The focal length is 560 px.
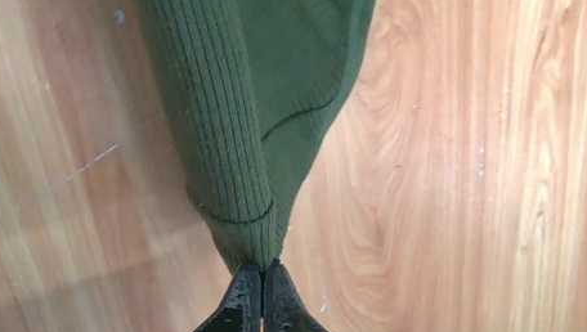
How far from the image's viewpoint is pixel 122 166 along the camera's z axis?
161 mm

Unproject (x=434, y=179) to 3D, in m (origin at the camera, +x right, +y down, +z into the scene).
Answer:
(0.056, 0.006, 0.224)

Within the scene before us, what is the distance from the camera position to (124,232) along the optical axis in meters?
0.166

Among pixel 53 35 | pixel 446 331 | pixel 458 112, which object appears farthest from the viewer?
pixel 446 331

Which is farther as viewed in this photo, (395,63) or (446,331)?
(446,331)

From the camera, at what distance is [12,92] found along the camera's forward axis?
142 mm

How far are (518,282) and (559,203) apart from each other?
0.042 metres

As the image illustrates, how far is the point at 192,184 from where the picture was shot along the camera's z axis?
14.5cm

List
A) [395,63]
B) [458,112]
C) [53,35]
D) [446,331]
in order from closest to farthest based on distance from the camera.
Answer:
[53,35] < [395,63] < [458,112] < [446,331]

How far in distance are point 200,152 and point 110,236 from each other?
0.049m

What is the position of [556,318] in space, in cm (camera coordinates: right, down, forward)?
(14.0, 8.2, 29.6)

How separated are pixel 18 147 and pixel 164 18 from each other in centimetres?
5.6

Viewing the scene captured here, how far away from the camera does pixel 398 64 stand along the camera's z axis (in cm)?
20.0

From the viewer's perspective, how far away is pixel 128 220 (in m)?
0.166

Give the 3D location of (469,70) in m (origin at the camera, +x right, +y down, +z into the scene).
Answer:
(0.066, -0.036, 0.217)

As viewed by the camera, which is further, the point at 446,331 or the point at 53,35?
the point at 446,331

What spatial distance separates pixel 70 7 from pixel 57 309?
87 mm

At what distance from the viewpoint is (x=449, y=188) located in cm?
22.9

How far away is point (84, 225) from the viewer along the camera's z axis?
0.160 meters

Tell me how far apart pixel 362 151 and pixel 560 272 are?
0.151 meters

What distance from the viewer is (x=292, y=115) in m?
0.175

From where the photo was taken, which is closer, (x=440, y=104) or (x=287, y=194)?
(x=287, y=194)

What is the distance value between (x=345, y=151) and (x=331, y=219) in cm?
2.6
